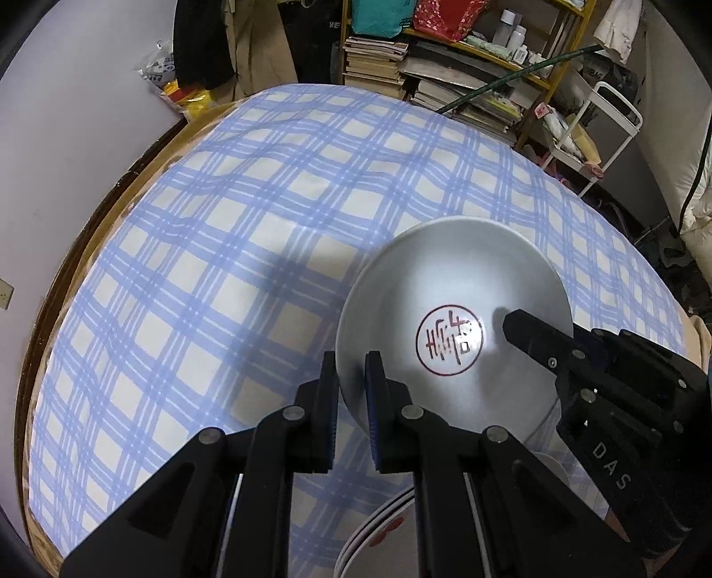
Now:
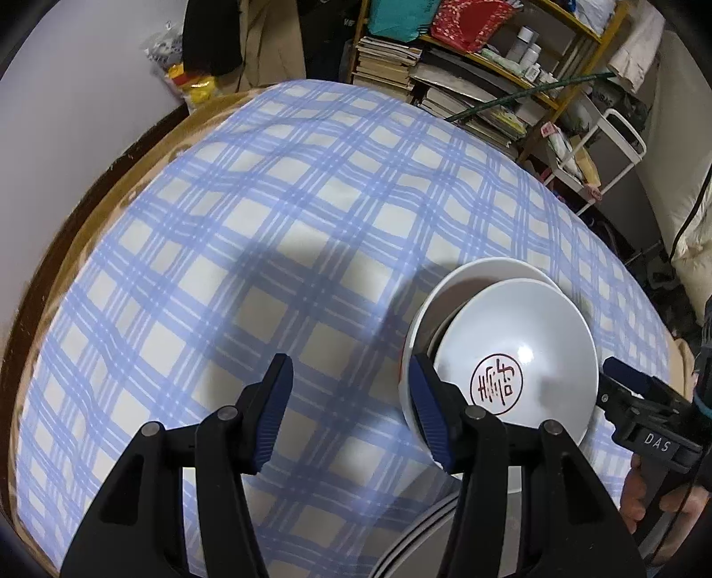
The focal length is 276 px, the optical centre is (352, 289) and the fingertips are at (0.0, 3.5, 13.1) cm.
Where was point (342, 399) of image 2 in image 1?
[308, 374]
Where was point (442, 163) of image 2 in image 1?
[416, 147]
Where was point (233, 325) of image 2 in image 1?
[211, 309]
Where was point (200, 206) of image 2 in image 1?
[188, 209]
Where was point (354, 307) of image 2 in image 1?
[320, 286]
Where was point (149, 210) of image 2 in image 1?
[145, 217]
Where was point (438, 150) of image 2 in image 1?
[412, 136]
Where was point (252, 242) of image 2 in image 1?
[229, 235]
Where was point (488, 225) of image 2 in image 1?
[464, 201]
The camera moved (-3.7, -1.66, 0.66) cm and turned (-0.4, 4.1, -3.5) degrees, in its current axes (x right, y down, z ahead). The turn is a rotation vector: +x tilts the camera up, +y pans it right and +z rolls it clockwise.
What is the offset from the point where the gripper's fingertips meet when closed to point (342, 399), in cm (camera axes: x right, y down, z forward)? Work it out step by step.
Same point in image 1: (308, 374)
Lens distortion: small
Without the rotation = (308, 374) rotated by (0.4, -4.1, 3.5) degrees = (282, 370)
Shift in x = 282 - 342 = -60 px
Pixels from centre = 282 - 352 = -70 px
Depth = (focal length × move right - pixels from centre × move ahead) / shift = (276 × (-3.7) - (-70) × 0.66) / (-60) = (-1021.2 - (-46.2)) / (-60) = -975 / (-60) = 16.2 cm
Right of the camera ≈ -0.6 cm
Down from the camera ≈ 6.8 cm
From the fingertips = (right, down, depth) - fingertips = (-0.6, 6.8, 16.2) - (0.0, 3.5, 13.1) = (-0.6, 3.3, 3.1) cm
Between the fingers? no
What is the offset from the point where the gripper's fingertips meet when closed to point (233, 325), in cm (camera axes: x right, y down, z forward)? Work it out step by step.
Same point in image 1: (211, 309)
Lens distortion: too large to triangulate
Estimated depth ≈ 16.5 cm
Right of the camera ≈ -7.7 cm
Down from the camera ≈ 2.3 cm
From the fingertips = (right, down, depth) - fingertips = (-7.7, 2.3, 16.5) - (0.0, 3.5, 13.1) = (-7.7, -1.2, 3.4) cm
Between the fingers? no
